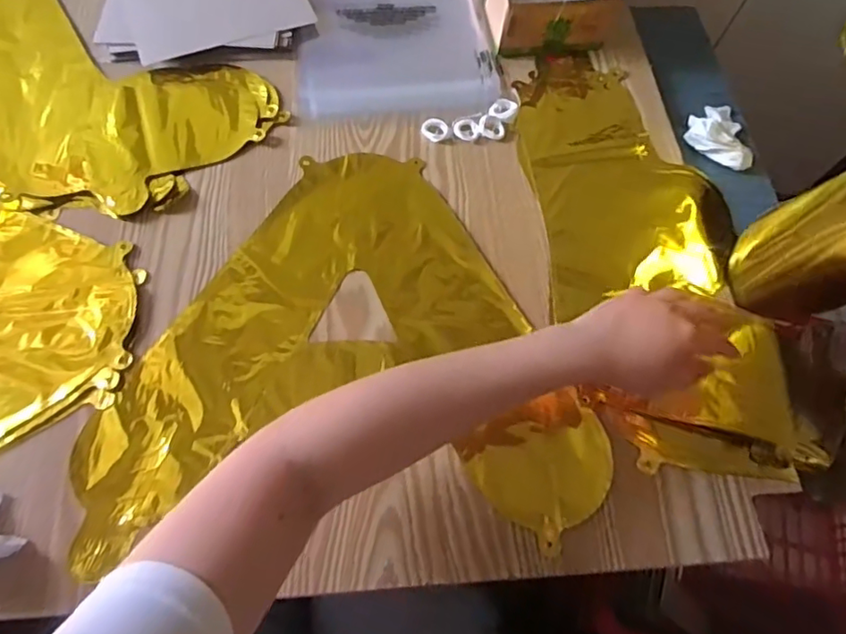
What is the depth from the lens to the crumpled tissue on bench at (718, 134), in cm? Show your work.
Edges: (688, 116), (751, 167)
Real span across the line of sight ~ 8.5 cm
Span in pixels = sqrt((751 - 688)**2 + (167 - 116)**2) = 81 px
Focal length ~ 570 px
Distance = focal length * real span / span in pixels = 570 * 8.5 / 81 = 59.8 cm
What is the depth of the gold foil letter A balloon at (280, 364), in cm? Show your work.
Edges: (70, 456), (611, 456)
Real span across the line of sight ~ 46.0 cm
Span in pixels = 611 - 70 = 541 px
Distance = focal length * real span / span in pixels = 570 * 46.0 / 541 = 48.5 cm
